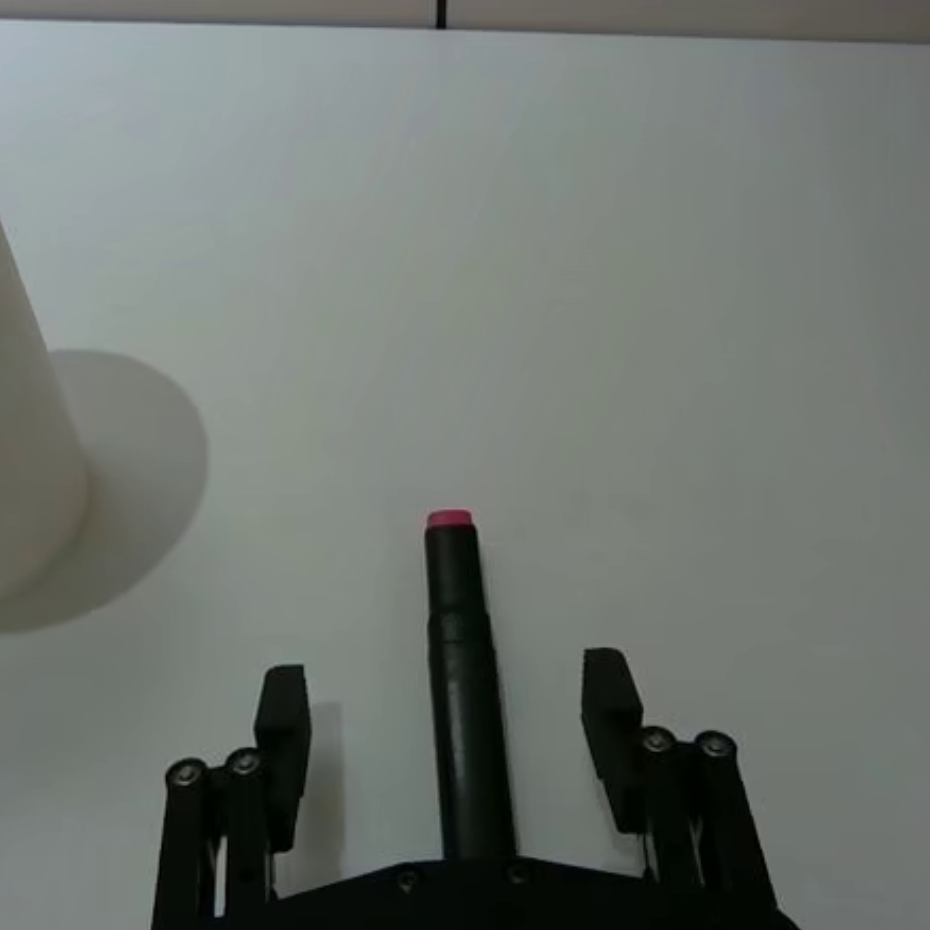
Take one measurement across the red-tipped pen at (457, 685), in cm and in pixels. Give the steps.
Actual span ~ 1.6 cm
Endpoints: (432, 688), (499, 682)
Span in pixels = sqrt((499 - 432)**2 + (688 - 682)**2) = 67 px
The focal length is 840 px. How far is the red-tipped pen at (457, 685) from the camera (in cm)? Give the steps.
Distance from the camera = focal length * actual span / span in pixels = 840 * 1.6 / 67 = 20.1 cm
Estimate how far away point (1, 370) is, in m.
0.17
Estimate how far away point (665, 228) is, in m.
0.31
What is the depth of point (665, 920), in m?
0.11
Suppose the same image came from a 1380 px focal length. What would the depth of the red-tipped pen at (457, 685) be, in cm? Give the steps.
Distance from the camera = focal length * actual span / span in pixels = 1380 * 1.6 / 67 = 33.0 cm
